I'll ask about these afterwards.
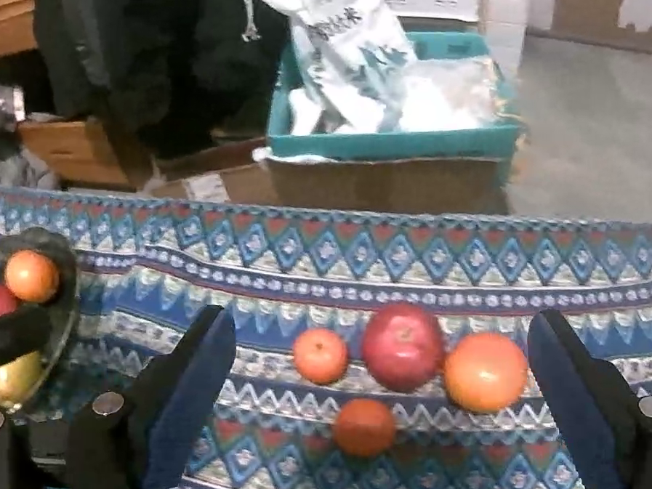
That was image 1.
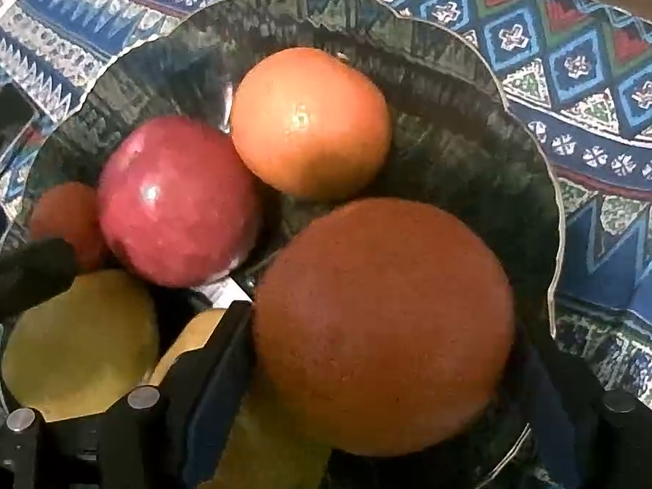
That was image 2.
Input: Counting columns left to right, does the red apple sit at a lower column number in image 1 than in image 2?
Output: no
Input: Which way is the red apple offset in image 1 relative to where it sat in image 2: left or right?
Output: right
